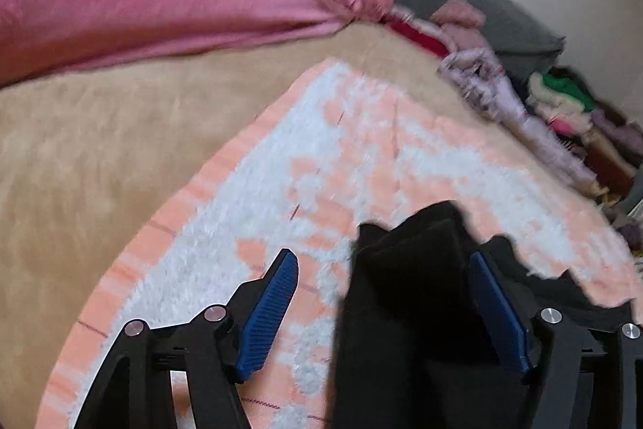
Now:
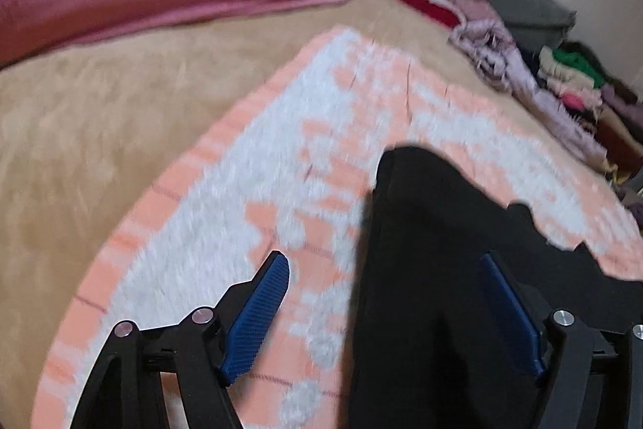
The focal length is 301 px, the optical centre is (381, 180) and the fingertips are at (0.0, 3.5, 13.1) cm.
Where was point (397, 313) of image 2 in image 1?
[377, 345]
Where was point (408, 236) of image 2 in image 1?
[389, 273]
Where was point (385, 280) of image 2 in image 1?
[366, 314]
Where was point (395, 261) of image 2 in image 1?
[376, 297]
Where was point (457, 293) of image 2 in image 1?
[435, 325]
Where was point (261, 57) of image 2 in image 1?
[253, 91]
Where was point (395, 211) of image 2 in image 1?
[378, 246]
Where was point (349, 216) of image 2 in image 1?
[333, 253]
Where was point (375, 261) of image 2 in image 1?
[358, 293]
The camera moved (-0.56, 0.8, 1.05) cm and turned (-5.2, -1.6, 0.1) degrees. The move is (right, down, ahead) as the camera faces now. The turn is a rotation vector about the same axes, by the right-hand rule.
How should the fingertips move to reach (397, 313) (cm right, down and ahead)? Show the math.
Match in image 1: (377, 345)
Lens distortion: too large to triangulate
Depth ~ 13.0 cm
Right of the camera ~ 0.7 cm
Down from the camera ~ 6.2 cm
From the fingertips = (right, down, depth) - fingertips = (0.7, 6.2, 13.0) - (0.0, 3.5, 13.1) = (0.7, 2.7, -0.1) cm
Between the fingers? no
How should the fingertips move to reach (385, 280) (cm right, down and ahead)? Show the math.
Match in image 1: (366, 314)
Lens distortion: too large to triangulate
Depth ~ 14.0 cm
Right of the camera = (x - centre x) * depth / focal length = (385 - 381) * 14.0 / 301 = 0.2 cm
Down from the camera = (y - centre y) * depth / focal length = (280 - 180) * 14.0 / 301 = 4.7 cm
From the fingertips = (right, down, depth) - fingertips = (0.2, 4.7, 14.0) - (0.0, 3.5, 13.1) = (0.2, 1.2, 0.9) cm
Between the fingers? maybe
